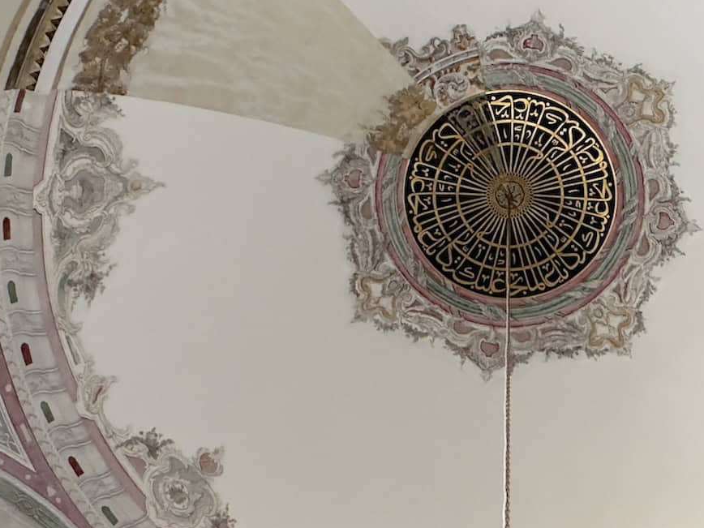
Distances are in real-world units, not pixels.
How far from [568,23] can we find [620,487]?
3.70m

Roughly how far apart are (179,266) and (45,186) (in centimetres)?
135

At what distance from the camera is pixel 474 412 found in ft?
39.7

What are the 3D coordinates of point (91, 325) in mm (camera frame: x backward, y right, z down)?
(-11100, -1875, 442)

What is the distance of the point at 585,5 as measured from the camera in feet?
36.9

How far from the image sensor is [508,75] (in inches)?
457

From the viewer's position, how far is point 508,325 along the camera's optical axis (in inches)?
465

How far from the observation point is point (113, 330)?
442 inches

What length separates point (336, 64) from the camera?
11.2 m

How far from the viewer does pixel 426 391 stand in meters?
12.1

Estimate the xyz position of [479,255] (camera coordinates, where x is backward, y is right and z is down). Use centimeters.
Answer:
(-1196, 102, -7)

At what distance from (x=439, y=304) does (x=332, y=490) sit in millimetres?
1683

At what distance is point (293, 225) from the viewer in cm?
1175

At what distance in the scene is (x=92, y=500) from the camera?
10987 mm

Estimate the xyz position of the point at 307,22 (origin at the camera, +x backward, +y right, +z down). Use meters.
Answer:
(-10.92, -0.32, -1.76)

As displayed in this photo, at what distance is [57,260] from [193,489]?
2023 millimetres

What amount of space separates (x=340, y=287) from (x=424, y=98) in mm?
1649

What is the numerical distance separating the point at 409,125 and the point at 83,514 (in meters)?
3.74
